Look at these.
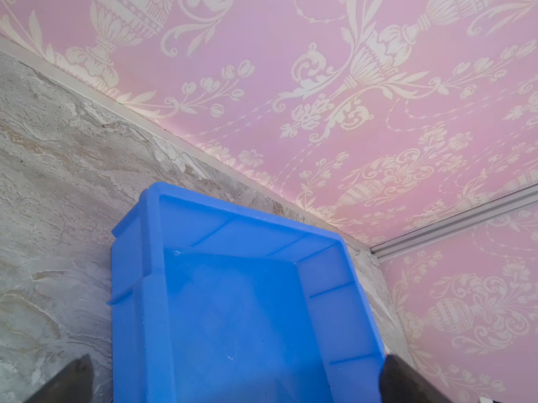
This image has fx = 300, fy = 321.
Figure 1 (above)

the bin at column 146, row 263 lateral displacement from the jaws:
64 mm to the left
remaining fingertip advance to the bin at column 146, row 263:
115 mm
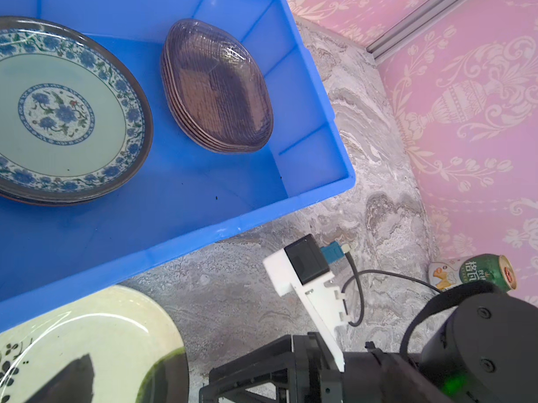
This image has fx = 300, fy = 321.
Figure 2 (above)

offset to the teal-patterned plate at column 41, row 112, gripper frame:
152 mm to the left, 42 mm up, 181 mm forward
